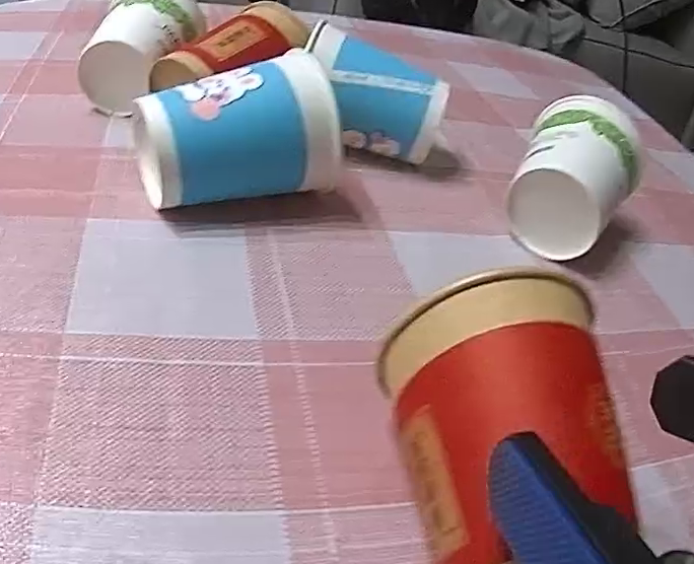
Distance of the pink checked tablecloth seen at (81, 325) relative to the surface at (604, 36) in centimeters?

160.9 centimetres

